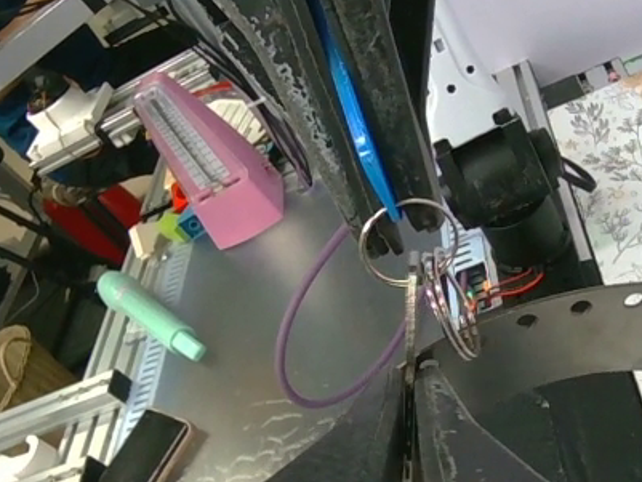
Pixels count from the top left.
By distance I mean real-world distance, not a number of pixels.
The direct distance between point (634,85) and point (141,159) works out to 39 inches.
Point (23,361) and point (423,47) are 82 inches apart.
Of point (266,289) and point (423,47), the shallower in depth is point (423,47).
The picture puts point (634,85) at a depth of 27 inches.
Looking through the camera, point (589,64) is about 31 inches away.
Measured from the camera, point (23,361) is 80 inches away.
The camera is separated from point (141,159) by 56 inches.
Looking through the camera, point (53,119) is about 55 inches away.
